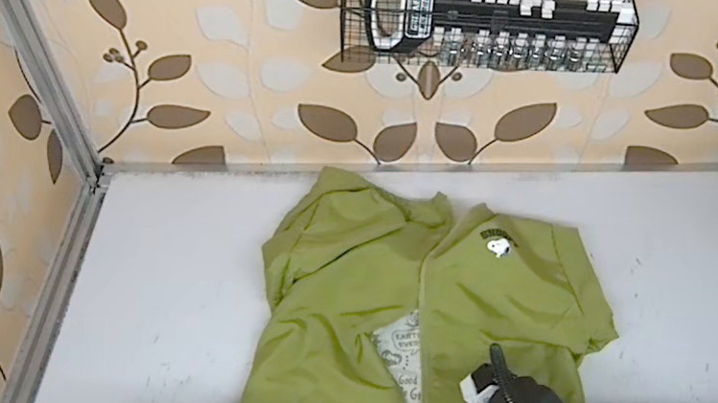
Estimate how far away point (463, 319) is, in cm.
99.8
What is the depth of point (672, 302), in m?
1.056
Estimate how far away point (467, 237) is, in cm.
99.2
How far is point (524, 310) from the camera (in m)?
0.975
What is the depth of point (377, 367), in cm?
96.2
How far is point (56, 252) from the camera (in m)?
1.178
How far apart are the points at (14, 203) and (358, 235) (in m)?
0.514
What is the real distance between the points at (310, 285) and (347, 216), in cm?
14.5
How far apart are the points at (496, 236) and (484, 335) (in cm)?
14.3
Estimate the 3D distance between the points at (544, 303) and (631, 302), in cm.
16.9
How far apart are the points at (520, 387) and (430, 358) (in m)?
0.302
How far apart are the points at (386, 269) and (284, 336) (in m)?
0.173
